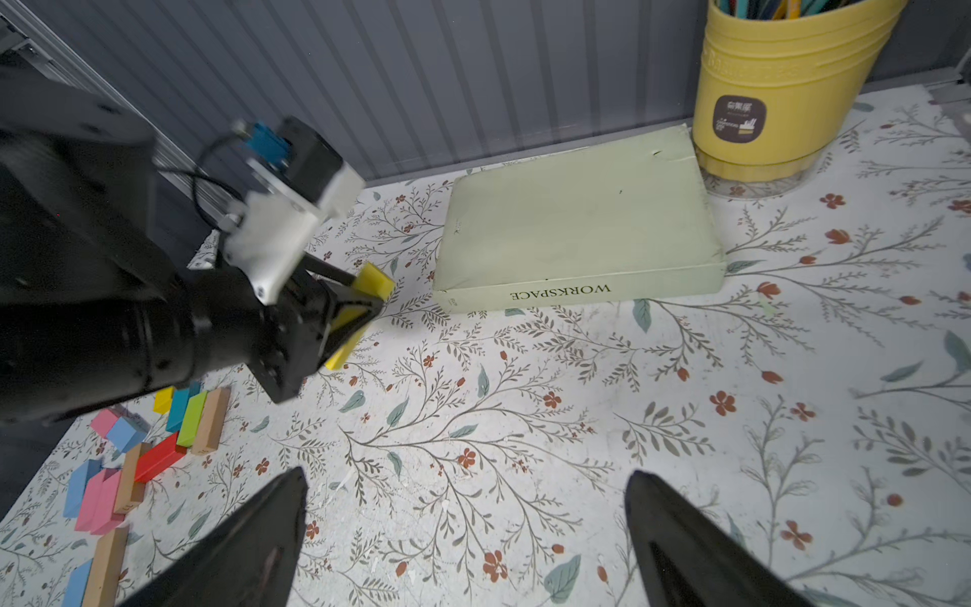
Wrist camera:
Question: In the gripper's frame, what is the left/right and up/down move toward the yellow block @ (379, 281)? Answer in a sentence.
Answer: You'd move 8.2 centimetres to the left and 3.3 centimetres down.

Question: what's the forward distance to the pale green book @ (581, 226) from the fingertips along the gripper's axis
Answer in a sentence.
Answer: That'd be 27.9 centimetres.

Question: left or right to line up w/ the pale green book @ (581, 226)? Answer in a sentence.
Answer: I'm going with right.

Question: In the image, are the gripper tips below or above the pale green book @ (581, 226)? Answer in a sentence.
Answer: The gripper tips appear below the pale green book @ (581, 226) in the image.

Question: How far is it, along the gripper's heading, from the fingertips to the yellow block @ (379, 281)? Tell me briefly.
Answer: Approximately 21.0 centimetres.

